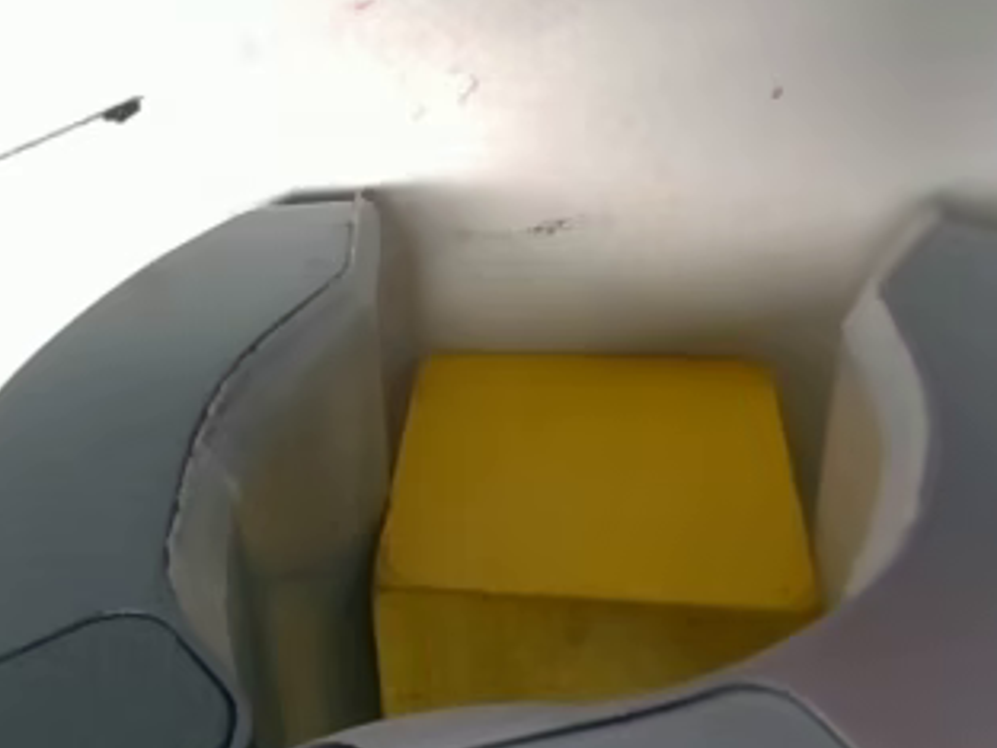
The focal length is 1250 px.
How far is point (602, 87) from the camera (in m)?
0.128
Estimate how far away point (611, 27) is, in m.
0.124
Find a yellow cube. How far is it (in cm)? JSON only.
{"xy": [595, 535], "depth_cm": 11.8}
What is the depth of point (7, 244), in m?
0.148
